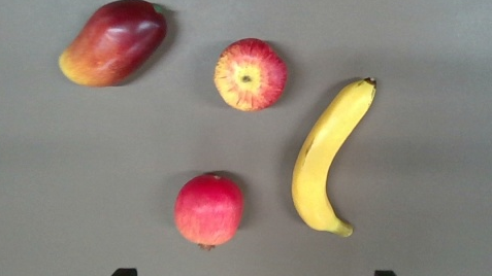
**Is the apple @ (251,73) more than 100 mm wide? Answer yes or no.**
no

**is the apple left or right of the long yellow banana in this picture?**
left

